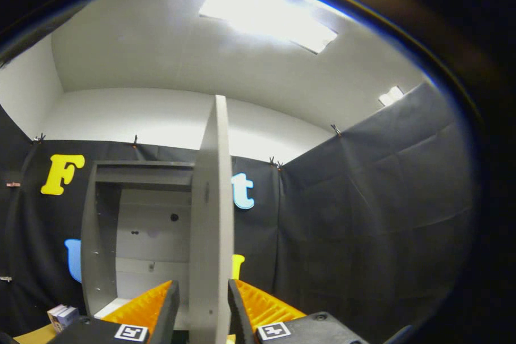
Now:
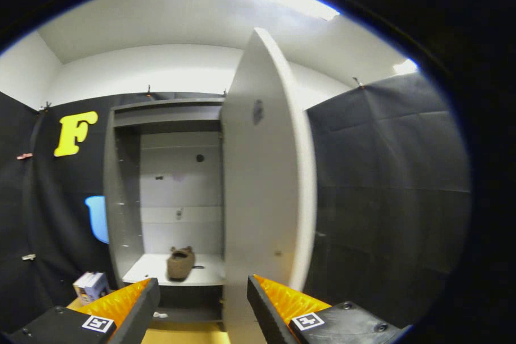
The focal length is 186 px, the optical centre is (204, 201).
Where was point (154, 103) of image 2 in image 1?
[134, 164]
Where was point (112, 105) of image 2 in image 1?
[98, 154]
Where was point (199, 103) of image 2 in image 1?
[174, 167]
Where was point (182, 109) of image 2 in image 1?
[159, 172]
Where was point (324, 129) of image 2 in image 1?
[300, 184]
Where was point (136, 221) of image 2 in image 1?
[110, 269]
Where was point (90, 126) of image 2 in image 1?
[77, 169]
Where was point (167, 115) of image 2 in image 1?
[144, 176]
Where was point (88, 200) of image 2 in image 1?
[66, 242]
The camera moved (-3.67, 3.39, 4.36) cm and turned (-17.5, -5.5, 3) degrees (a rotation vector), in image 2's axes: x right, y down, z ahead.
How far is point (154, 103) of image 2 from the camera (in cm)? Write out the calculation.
In image 1: (134, 164)
Lens distortion: too large to triangulate
Estimated depth ≈ 42.3 cm
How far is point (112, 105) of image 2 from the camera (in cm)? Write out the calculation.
In image 1: (98, 154)
Lens distortion: too large to triangulate
Estimated depth ≈ 81.3 cm
